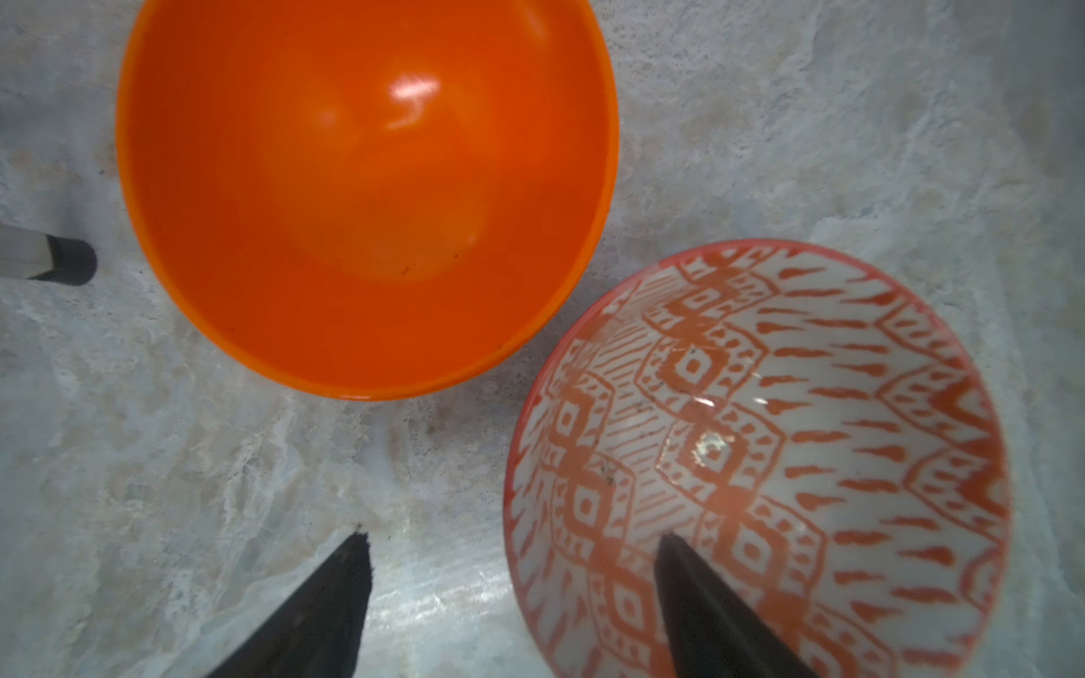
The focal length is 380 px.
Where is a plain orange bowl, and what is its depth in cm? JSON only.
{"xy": [367, 159], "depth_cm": 11.7}
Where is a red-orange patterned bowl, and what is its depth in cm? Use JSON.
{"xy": [759, 408], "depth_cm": 13.1}
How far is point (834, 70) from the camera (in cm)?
14.5
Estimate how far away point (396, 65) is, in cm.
11.3
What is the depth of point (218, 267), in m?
0.094
